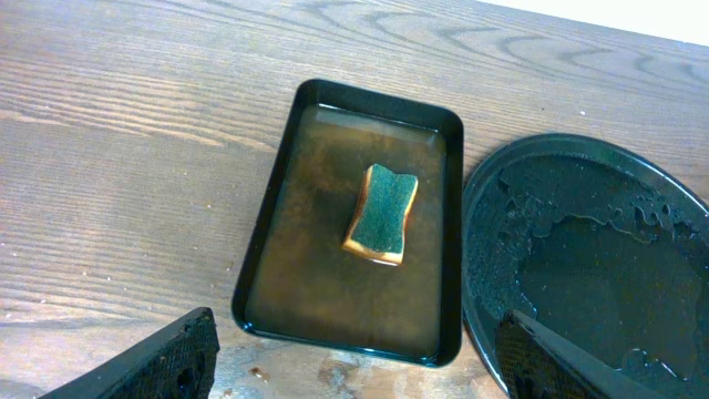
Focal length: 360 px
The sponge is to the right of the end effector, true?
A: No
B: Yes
B
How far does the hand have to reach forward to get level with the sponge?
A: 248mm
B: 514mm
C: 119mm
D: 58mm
A
